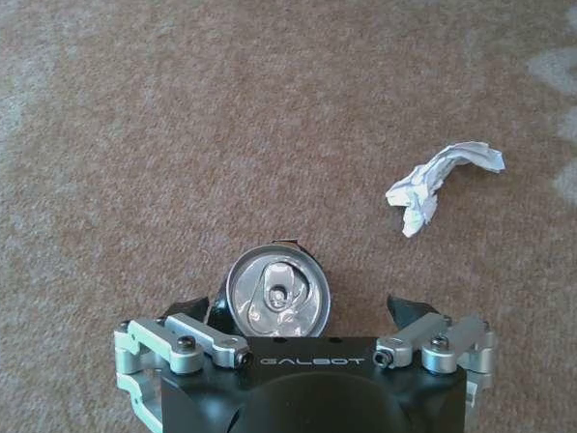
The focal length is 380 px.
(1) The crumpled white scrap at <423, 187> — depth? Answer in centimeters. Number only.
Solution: 23.6
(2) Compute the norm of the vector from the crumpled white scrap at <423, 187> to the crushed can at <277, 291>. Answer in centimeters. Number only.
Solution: 11.4
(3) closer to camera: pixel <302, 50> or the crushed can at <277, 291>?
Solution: crushed can at <277, 291>
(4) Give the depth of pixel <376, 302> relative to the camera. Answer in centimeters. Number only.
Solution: 22.6
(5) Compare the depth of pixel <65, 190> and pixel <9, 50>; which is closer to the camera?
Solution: pixel <65, 190>
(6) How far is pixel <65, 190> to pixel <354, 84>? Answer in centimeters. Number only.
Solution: 22.2
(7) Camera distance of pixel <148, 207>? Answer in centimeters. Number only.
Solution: 25.4
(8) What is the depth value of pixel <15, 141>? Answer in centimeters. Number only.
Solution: 27.7
